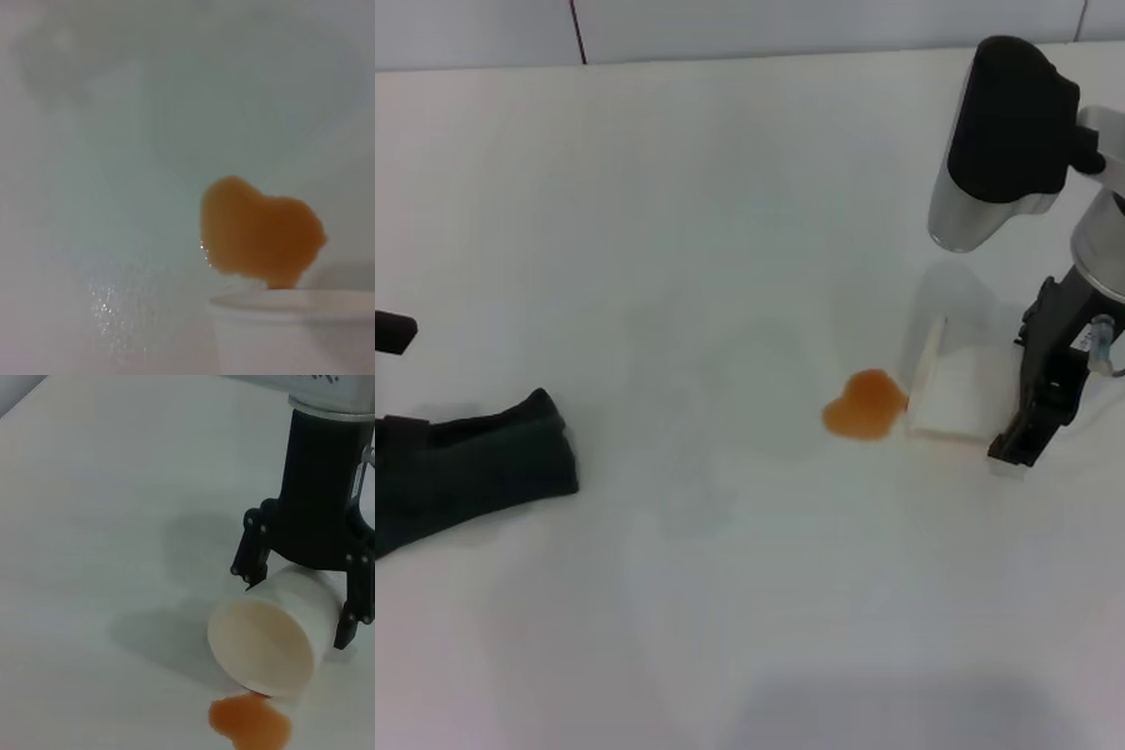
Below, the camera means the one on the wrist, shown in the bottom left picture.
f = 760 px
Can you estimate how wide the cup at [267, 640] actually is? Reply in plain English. The width across the cup at [267, 640] works out to 0.084 m.
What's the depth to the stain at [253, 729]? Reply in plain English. Looking through the camera, the stain at [253, 729] is about 0.463 m away.
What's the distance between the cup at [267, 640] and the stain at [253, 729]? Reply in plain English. The distance of the cup at [267, 640] from the stain at [253, 729] is about 0.055 m.
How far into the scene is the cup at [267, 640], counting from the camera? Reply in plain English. From the viewpoint of this photo, the cup at [267, 640] is 0.461 m away.
